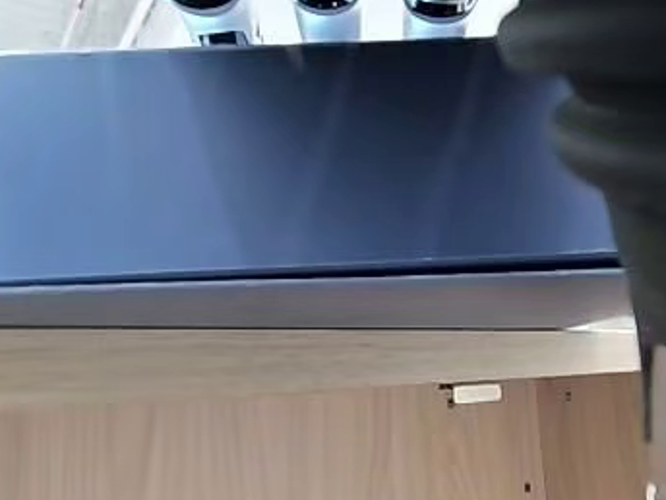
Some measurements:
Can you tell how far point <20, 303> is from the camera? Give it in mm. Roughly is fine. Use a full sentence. In camera coordinates, point <20, 303> has a depth of 92 millimetres.
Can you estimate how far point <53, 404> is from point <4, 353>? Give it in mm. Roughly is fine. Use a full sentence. A string stretched from point <4, 353> to point <53, 404> would measure 13 millimetres.
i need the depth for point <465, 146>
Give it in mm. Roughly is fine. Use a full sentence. From where the picture was taken, point <465, 146> is about 88 millimetres away.
